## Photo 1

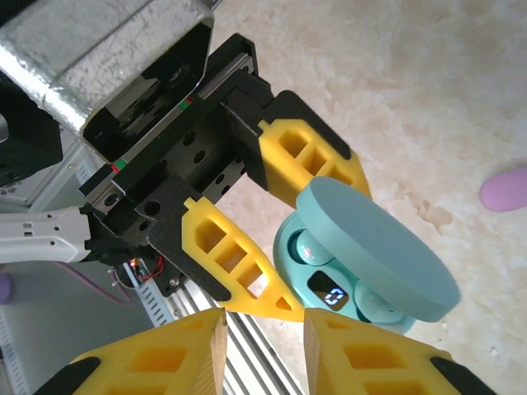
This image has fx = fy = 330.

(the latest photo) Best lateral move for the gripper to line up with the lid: right.
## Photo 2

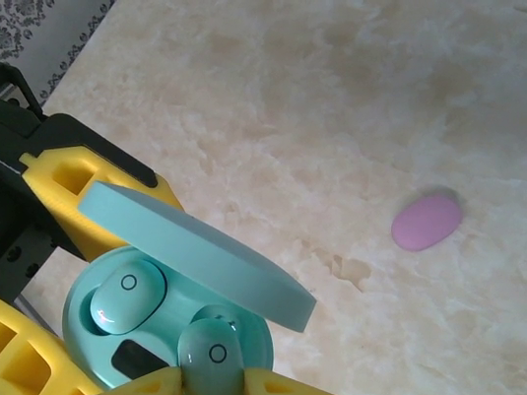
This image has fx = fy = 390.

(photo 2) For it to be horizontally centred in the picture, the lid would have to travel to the right.
